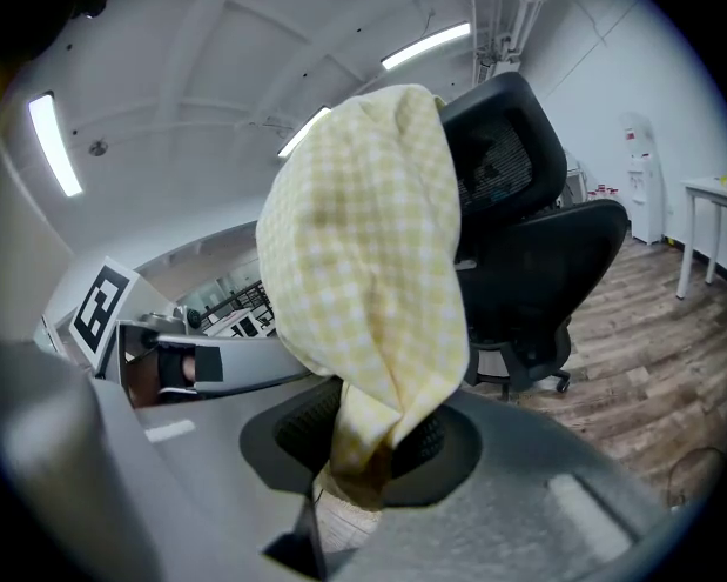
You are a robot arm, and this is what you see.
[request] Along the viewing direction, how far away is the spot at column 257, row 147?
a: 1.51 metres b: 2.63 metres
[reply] b
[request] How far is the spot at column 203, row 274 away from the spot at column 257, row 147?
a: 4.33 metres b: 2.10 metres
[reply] a
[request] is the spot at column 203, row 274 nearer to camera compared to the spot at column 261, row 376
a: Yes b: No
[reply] b
